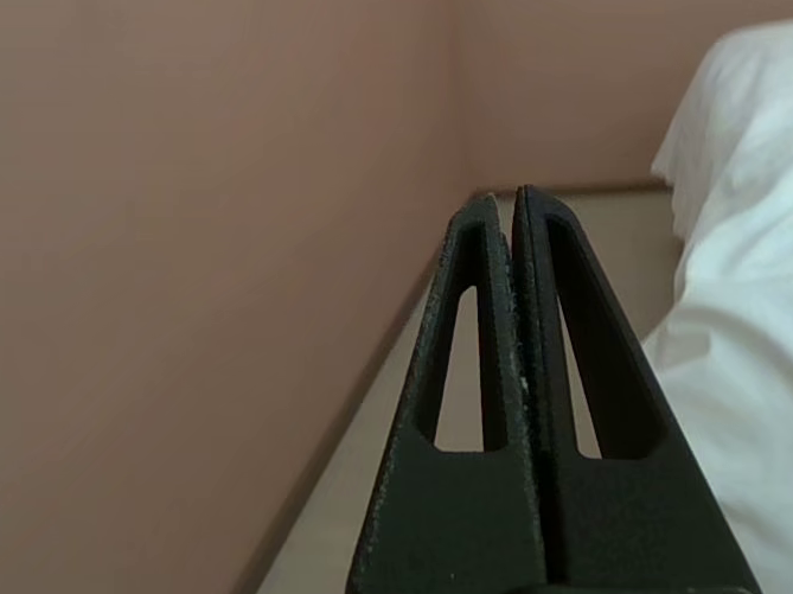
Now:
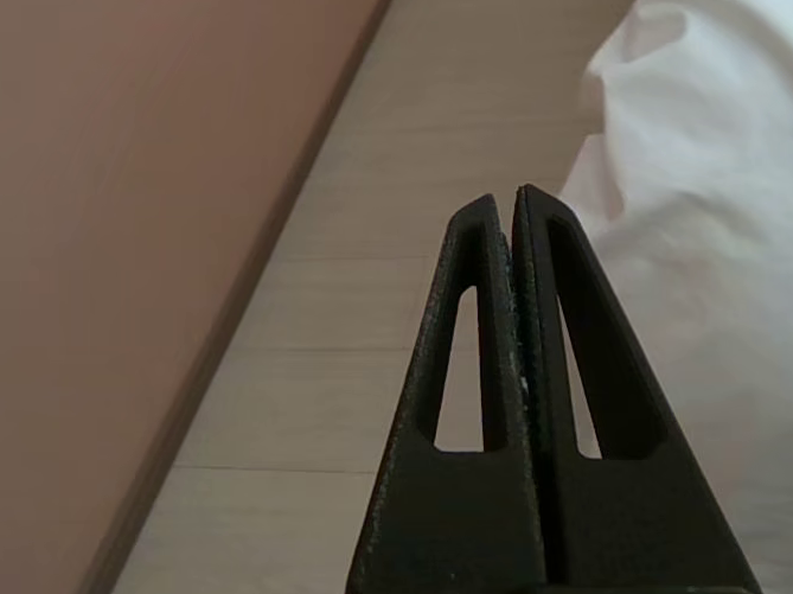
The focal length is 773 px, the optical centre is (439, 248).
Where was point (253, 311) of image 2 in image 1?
[277, 567]
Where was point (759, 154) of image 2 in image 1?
[781, 467]
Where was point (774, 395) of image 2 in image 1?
out of view
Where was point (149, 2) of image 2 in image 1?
[228, 266]
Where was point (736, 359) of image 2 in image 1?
out of view
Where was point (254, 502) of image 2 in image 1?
out of view
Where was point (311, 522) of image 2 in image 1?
out of view
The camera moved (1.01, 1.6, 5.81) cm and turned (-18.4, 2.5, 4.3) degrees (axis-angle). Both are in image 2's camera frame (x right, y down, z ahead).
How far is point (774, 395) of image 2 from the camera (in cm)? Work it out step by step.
Match in image 1: out of view, so can't triangulate
Depth ≈ 46.6 cm
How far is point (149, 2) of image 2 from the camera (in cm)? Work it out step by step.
Match in image 1: (228, 266)
Lens distortion: small
With the camera's turn undone = (228, 266) rotated by (18.4, -2.5, -4.3) degrees = (174, 28)
Parallax in y = 28 - 2 = 26 px
Pixels from centre = 28 - 248 = -220 px
Depth = (focal length × move down - pixels from centre × move ahead) / parallax = (773 × 1.6 - (-220) × 5.81) / 26 = (1236.8 - (-1278.2)) / 26 = 2515 / 26 = 96.7 cm
